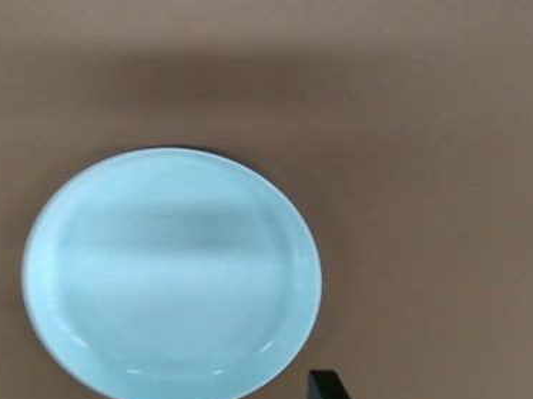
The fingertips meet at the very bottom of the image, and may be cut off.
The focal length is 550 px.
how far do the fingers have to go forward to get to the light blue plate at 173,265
179 mm.

